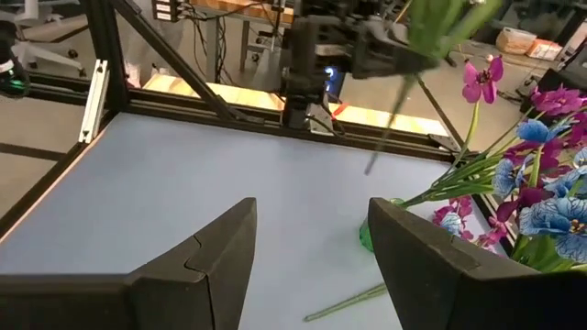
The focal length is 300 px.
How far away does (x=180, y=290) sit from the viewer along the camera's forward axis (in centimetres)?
4.4

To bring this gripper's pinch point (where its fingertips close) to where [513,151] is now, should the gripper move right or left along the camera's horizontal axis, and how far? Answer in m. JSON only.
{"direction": "right", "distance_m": 0.161}

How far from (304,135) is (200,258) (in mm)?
572

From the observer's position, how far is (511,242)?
0.479 m

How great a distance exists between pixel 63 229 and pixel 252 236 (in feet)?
1.356

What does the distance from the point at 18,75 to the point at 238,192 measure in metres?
0.535

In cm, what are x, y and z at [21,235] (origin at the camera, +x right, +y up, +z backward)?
(-34.1, -9.3, -36.9)

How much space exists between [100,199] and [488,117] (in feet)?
10.619

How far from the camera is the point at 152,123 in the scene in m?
0.591

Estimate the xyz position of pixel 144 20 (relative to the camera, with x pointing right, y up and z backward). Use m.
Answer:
(-0.255, 0.242, -0.507)

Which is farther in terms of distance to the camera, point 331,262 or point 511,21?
point 511,21

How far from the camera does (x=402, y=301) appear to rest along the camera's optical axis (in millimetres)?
83

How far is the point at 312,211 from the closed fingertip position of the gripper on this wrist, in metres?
0.379

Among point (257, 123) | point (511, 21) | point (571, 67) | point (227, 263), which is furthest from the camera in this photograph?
point (511, 21)

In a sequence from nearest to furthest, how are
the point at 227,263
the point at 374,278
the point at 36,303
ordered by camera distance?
the point at 36,303 → the point at 227,263 → the point at 374,278

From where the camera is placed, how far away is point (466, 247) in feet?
0.226

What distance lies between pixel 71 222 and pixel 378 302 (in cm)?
42.0

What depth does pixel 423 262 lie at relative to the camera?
0.073 meters

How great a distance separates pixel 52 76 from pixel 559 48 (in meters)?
5.941

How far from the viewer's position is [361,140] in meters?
0.640

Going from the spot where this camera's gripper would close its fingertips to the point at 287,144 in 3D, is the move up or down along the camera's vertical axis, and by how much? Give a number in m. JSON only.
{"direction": "up", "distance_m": 0.053}

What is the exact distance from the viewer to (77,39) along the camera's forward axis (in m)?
2.730

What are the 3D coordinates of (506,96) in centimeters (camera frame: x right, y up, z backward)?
(238.4, 71.8, -326.7)

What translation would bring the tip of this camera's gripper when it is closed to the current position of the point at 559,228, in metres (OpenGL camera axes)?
(0.133, -0.018, -0.049)

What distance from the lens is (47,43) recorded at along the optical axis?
8.260 ft

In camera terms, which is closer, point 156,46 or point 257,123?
point 156,46

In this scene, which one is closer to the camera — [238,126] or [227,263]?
[227,263]
